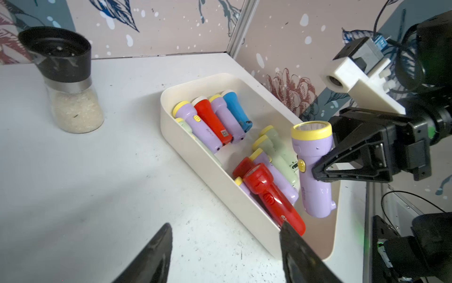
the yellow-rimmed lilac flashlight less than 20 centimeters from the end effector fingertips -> yes
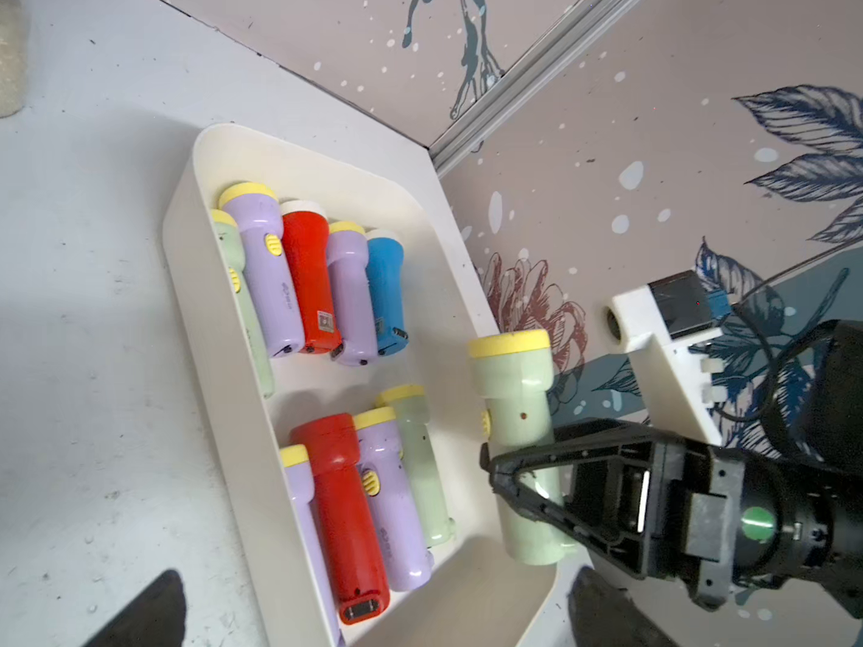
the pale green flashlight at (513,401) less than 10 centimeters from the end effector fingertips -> no
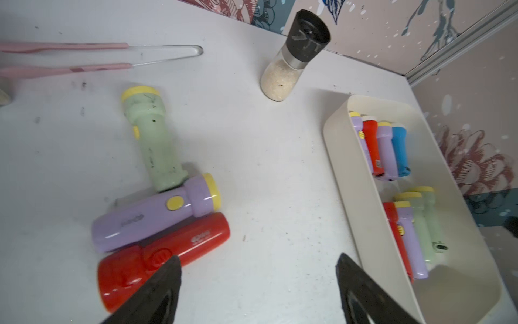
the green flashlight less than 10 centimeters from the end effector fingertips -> no
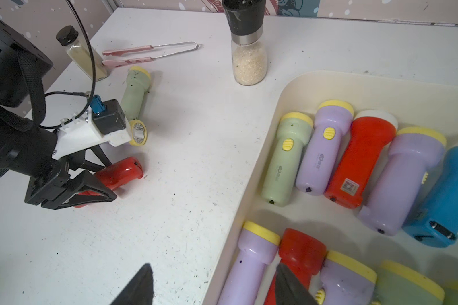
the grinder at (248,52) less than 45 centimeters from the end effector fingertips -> yes
